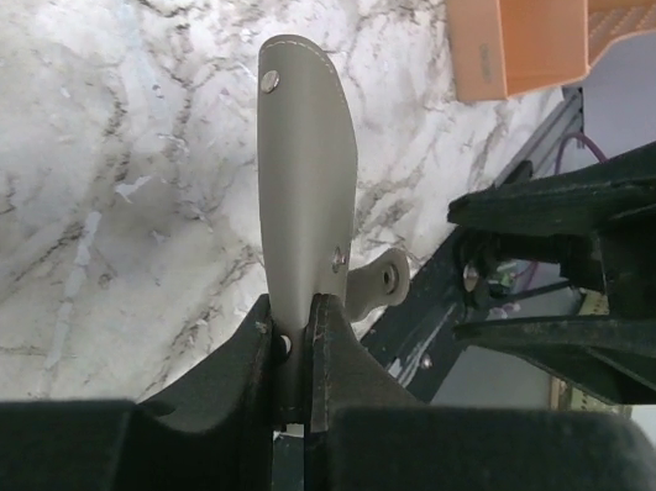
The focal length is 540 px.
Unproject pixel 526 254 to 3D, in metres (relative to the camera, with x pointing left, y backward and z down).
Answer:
(-0.196, -0.528, 0.009)

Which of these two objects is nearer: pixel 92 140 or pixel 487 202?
pixel 487 202

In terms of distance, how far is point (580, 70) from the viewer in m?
0.440

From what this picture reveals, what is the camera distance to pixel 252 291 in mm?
289

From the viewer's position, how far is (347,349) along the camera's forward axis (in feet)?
0.331

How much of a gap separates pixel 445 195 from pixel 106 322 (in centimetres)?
31.5

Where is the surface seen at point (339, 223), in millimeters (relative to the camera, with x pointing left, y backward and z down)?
(-3, -158, -6)

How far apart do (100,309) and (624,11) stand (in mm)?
623

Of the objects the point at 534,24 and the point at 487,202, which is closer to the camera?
the point at 487,202

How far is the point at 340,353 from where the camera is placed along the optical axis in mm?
98

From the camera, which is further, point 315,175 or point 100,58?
point 100,58

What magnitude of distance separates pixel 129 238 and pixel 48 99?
0.206 ft

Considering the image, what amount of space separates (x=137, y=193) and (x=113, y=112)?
1.35 inches

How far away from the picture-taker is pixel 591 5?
628 millimetres

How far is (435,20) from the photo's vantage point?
41.1 centimetres

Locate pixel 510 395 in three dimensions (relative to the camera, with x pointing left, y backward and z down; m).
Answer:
(-0.209, -0.613, 0.171)

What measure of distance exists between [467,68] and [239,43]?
242 millimetres

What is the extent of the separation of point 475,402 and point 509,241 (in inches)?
6.64

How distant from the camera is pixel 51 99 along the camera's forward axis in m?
0.193

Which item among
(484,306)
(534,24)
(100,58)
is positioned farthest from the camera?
(484,306)

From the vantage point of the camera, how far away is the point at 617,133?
732 millimetres

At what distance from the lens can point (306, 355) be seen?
0.098m

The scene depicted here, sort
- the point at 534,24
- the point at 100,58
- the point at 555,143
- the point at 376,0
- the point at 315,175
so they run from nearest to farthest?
the point at 315,175 < the point at 100,58 < the point at 376,0 < the point at 534,24 < the point at 555,143
